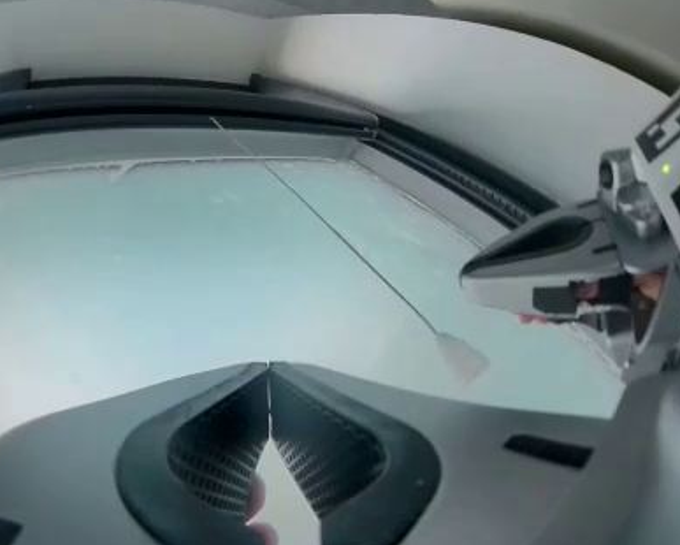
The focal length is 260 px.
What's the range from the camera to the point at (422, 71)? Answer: 0.497 m.
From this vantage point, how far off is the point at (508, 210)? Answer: 0.399 m.
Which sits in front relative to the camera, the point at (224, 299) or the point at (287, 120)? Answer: The point at (224, 299).
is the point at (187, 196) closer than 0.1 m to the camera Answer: No.
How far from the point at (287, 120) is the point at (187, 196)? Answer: 0.236 m.
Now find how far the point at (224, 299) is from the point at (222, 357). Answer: 0.049 m.
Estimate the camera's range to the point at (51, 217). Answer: 0.159 m.
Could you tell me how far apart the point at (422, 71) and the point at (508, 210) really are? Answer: 0.356 m.
